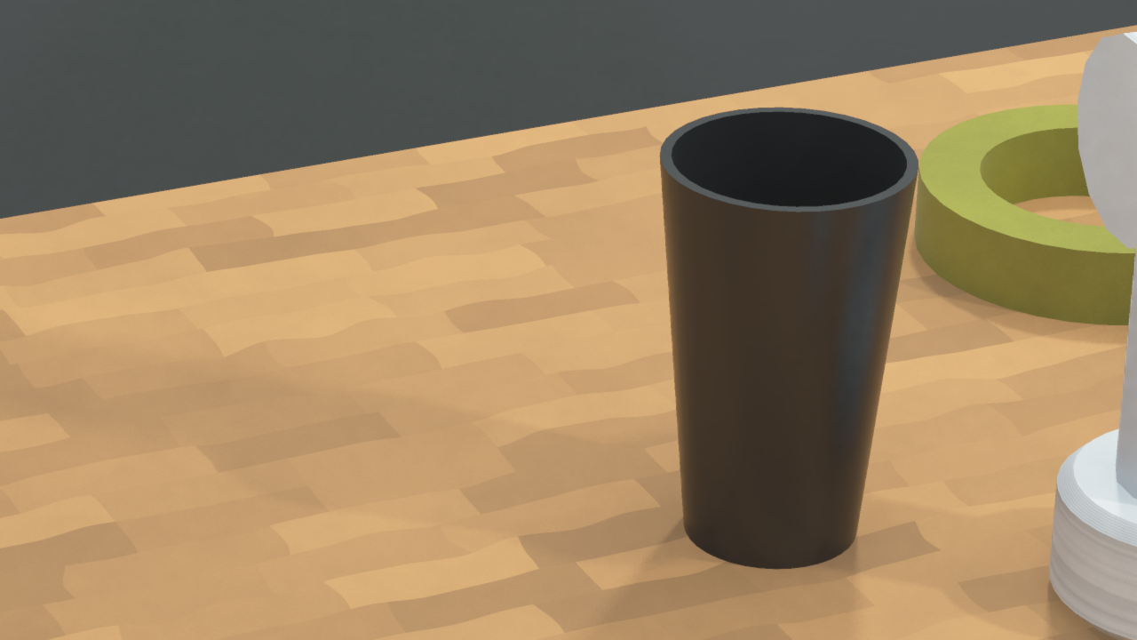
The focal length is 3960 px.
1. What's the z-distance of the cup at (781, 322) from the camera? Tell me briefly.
It's 1.016 m away.
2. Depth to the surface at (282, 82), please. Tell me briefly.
3.228 m from the camera.
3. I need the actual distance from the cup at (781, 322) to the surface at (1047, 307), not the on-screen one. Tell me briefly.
Roughly 0.201 m in a straight line.
